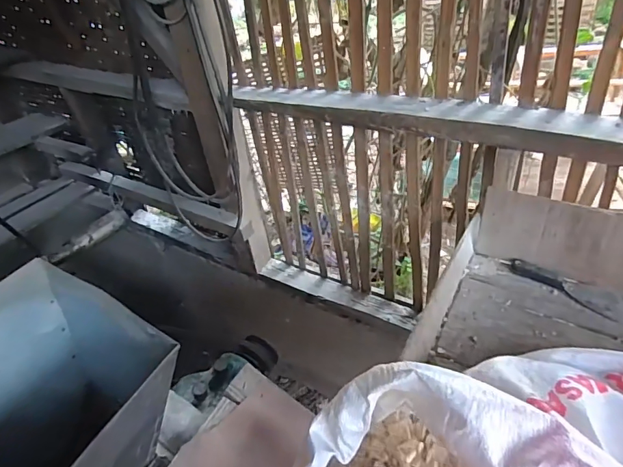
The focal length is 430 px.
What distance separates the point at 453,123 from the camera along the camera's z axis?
0.77 metres

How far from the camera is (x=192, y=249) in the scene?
1.56 m

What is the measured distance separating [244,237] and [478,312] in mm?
687

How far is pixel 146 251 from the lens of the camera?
1711 mm

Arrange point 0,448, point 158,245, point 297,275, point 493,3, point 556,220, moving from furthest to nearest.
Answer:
point 158,245
point 297,275
point 556,220
point 493,3
point 0,448

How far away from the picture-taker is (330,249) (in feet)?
4.30

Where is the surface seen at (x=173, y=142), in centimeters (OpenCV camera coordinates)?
(-43.5, -28.8, 128.9)

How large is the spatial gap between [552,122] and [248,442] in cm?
68.0

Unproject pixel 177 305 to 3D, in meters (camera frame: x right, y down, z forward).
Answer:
(-0.583, 0.300, 1.851)

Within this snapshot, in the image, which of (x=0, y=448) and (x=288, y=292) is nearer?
(x=0, y=448)

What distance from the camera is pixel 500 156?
0.77m

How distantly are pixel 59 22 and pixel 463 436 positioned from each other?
142.4cm

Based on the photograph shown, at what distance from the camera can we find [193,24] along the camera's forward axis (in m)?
0.84

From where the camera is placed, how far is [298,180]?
1.19 m

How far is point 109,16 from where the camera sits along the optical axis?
1117 mm

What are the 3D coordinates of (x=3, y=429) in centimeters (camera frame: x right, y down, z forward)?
(-36.7, 22.9, 51.4)

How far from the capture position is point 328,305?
53.26 inches

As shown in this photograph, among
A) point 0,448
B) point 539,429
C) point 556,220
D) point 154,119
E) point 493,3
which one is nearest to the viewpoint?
point 539,429

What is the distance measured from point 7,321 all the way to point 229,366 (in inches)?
14.02

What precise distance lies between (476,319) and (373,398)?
1.249 ft

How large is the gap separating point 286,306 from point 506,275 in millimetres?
783

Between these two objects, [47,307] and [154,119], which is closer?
[47,307]

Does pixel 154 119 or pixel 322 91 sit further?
pixel 154 119
